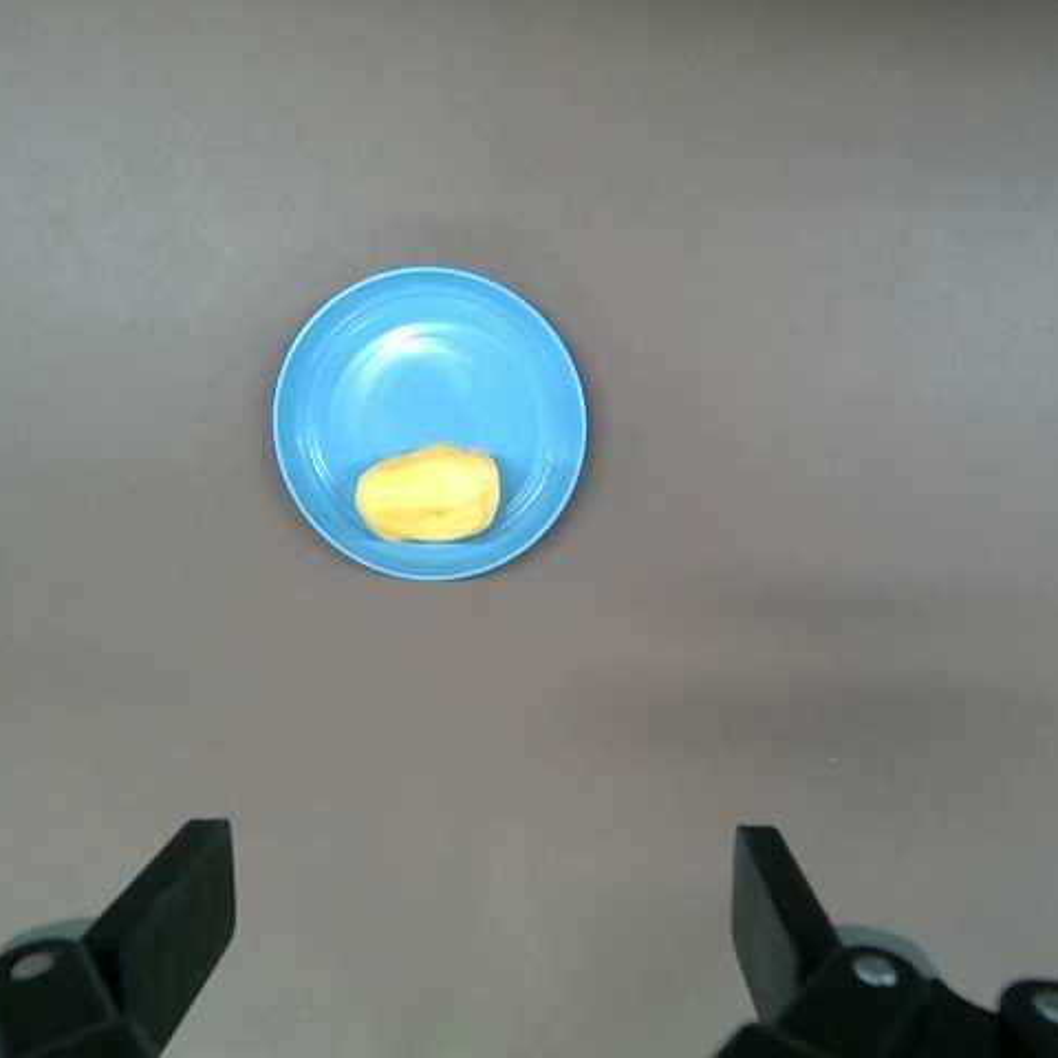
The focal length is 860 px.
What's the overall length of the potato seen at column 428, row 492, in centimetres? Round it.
around 9 cm
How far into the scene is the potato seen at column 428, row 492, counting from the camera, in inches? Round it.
around 21 in
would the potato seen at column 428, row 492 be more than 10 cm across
no
